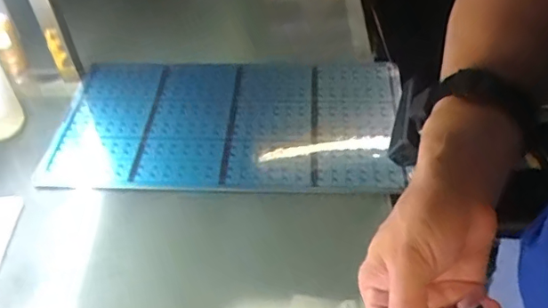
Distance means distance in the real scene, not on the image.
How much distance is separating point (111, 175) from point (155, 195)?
0.075m

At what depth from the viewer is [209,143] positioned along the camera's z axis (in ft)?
2.513

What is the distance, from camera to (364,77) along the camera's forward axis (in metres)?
0.876

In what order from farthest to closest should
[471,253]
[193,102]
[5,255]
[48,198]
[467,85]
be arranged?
[193,102], [48,198], [5,255], [467,85], [471,253]

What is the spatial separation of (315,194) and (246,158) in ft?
0.382

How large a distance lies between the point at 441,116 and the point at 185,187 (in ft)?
1.388

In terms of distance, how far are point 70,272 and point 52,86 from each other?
1.132ft

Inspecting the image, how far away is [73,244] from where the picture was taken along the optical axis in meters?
0.672

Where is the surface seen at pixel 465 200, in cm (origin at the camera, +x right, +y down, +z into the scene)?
(12.1, 3.0, 33.3)

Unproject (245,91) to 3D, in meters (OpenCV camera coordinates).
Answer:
(-0.047, -0.101, 0.851)

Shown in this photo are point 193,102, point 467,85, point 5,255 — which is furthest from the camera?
point 193,102

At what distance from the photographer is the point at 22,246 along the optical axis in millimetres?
656

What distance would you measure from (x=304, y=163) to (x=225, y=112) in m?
0.156

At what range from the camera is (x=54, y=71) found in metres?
0.885

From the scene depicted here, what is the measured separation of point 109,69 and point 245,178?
12.49 inches

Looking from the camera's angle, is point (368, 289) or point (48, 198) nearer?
point (368, 289)

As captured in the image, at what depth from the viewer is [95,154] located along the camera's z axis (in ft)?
2.515

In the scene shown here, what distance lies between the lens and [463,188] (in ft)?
1.095

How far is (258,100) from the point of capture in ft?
2.749

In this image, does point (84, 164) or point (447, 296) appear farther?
point (84, 164)

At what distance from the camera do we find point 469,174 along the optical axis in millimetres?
338

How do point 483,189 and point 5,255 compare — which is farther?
point 5,255

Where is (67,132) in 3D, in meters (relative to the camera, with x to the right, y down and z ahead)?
(-0.309, -0.033, 0.787)
